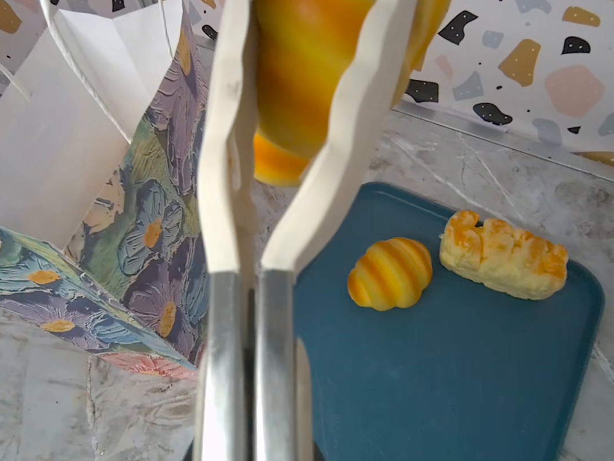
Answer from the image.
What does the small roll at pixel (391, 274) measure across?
8.4 centimeters.
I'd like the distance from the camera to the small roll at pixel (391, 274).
38.4 centimeters.
